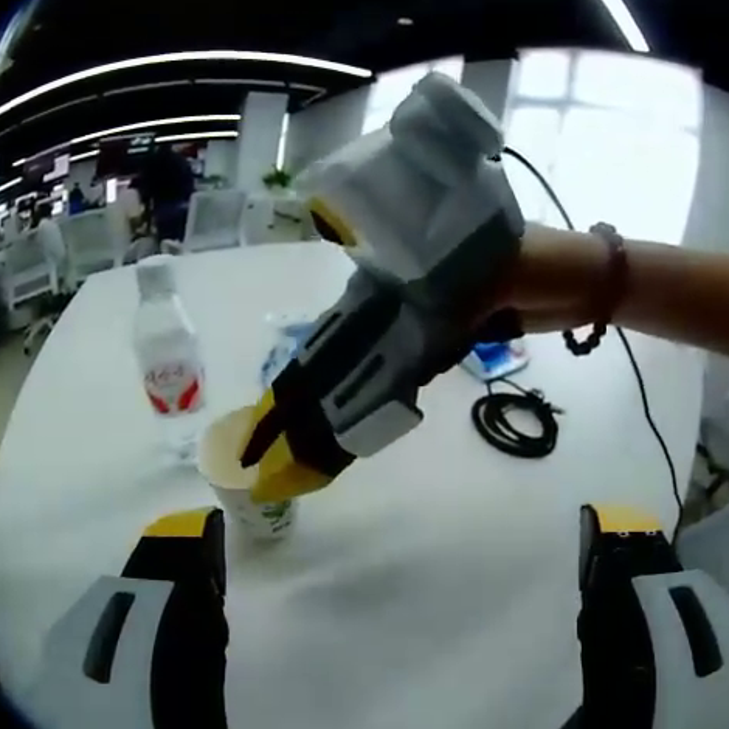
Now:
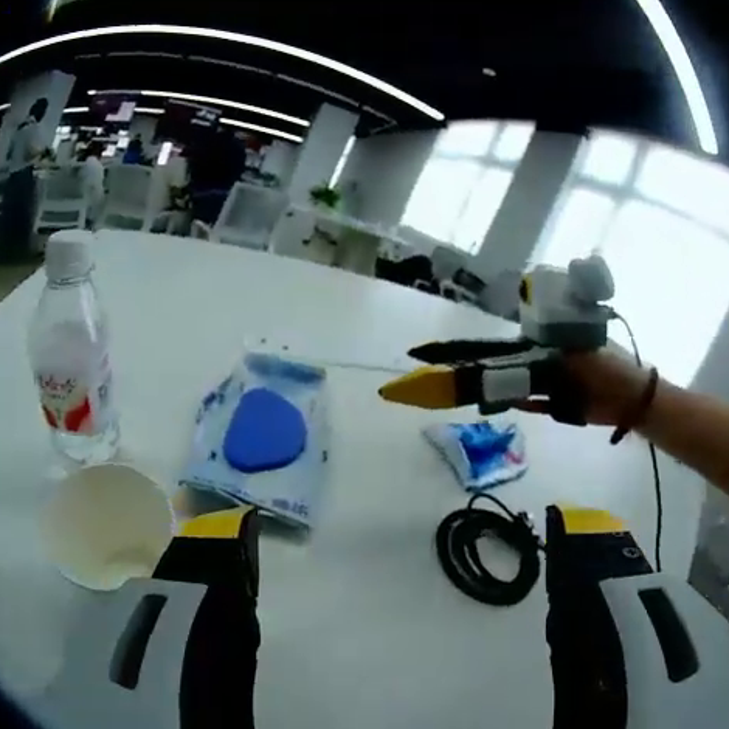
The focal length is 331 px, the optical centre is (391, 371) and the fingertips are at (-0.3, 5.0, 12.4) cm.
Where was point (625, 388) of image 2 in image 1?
[584, 270]
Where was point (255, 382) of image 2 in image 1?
[294, 344]
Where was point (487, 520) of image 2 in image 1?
[507, 399]
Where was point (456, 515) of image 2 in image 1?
[482, 401]
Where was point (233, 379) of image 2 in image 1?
[277, 348]
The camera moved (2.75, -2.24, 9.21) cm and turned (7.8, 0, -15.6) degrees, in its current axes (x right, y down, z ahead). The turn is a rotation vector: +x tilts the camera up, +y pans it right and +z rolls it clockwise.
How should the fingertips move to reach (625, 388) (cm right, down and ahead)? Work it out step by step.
Same point in image 1: (584, 270)
Lens distortion: too large to triangulate
Depth ≈ 20.6 cm
Right of the camera ≈ 17.9 cm
Down from the camera ≈ 1.3 cm
From the fingertips = (right, down, depth) - fingertips = (17.9, 1.3, 20.6) - (-0.3, 5.0, 12.4) = (18.2, -3.7, 8.2) cm
Would the fingertips close on that exact spot? no
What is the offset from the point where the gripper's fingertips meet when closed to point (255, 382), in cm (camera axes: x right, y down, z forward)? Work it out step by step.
Same point in image 1: (294, 344)
Lens distortion: too large to triangulate
Depth ≈ 34.1 cm
Right of the camera ≈ -15.0 cm
Down from the camera ≈ 1.1 cm
From the fingertips = (right, down, depth) - fingertips = (-15.0, 1.1, 34.1) - (-0.3, 5.0, 12.4) = (-14.7, -3.9, 21.7) cm
Would the fingertips close on that exact spot? no
